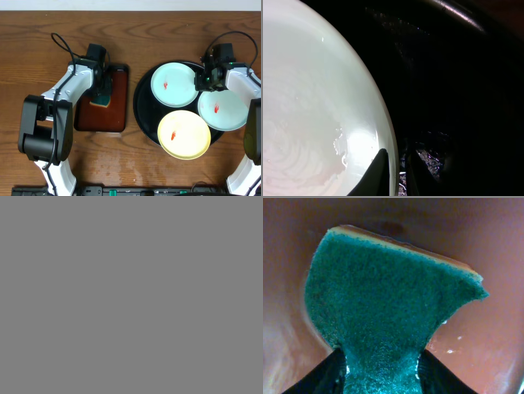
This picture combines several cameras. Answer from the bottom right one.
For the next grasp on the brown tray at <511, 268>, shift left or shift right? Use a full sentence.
With the gripper as reference, the brown tray at <511, 268> sits to the right.
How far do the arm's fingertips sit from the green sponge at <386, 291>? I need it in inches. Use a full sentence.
Measured at the fingertips, my distance to the green sponge at <386, 291> is 1.6 inches.
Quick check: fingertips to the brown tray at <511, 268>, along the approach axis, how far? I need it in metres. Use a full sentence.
The remaining forward travel before the fingers are even with the brown tray at <511, 268> is 0.018 metres.
